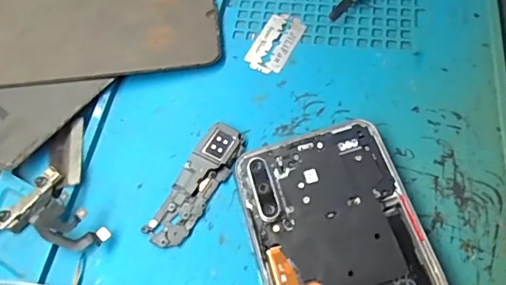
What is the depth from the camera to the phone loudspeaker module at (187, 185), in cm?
22.4
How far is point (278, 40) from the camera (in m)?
0.26
